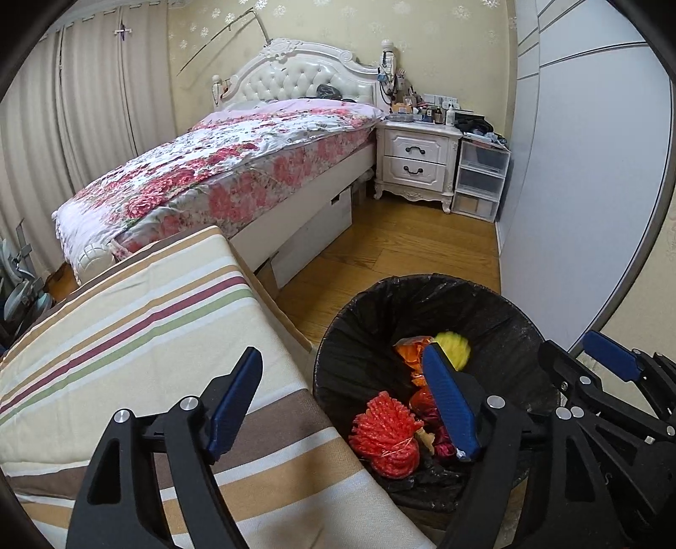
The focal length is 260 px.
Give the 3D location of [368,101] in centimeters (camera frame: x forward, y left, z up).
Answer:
(161.0, -20.6, 139.0)

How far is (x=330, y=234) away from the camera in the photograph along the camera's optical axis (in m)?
1.338

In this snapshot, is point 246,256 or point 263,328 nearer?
point 263,328

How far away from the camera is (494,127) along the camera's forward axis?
1.395 metres

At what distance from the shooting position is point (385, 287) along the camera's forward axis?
315 mm

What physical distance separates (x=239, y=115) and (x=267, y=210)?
149.1cm

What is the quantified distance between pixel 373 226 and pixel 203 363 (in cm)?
142.8

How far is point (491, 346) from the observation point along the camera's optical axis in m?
0.296

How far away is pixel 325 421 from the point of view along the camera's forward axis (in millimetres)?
135

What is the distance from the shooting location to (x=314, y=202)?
109.7 centimetres

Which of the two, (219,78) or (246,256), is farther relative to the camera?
(219,78)

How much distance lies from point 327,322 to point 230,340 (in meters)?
0.836

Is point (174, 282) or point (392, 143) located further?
point (392, 143)

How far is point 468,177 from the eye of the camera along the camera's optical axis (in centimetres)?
142.9

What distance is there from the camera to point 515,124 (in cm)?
114.7

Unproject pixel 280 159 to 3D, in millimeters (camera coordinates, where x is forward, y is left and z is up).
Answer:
(794, 208, 421)

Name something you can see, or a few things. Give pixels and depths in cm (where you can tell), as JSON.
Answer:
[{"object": "white nightstand", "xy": [416, 160], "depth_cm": 145.6}, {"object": "grey wardrobe door", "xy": [590, 190]}, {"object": "striped cushion", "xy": [126, 320], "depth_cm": 19.3}, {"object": "black liner", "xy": [372, 312], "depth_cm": 31.3}, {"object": "floral cover", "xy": [219, 168], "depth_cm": 61.1}]

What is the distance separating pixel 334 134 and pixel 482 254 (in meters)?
0.993
